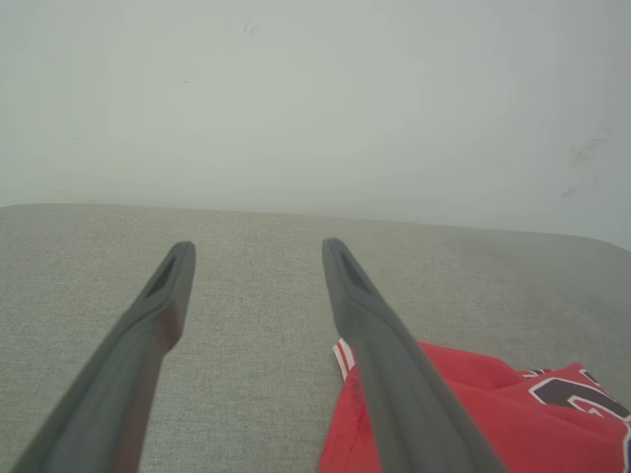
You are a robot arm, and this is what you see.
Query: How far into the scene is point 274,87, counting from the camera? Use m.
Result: 0.567m from the camera.
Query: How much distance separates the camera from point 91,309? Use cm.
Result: I'd say 27.2cm.
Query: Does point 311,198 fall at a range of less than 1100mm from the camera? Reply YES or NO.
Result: YES
